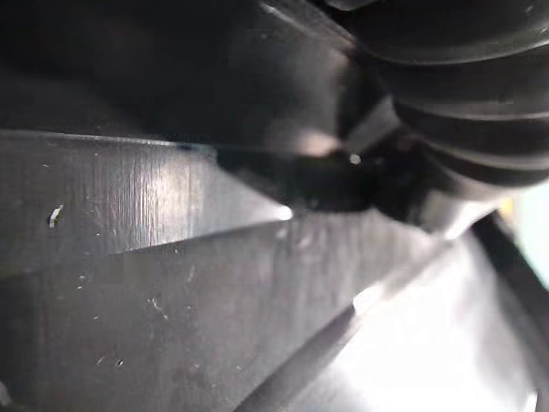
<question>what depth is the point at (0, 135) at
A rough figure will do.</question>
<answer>~5 centimeters.</answer>
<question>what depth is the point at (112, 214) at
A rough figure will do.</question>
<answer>~7 centimeters.</answer>
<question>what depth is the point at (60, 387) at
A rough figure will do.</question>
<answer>~8 centimeters.</answer>
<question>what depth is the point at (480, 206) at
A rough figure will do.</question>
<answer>~11 centimeters.</answer>
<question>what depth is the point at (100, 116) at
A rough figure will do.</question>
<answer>~7 centimeters.</answer>
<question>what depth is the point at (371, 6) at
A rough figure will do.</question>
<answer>~7 centimeters.</answer>
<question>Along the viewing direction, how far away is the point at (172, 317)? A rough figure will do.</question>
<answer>~8 centimeters.</answer>
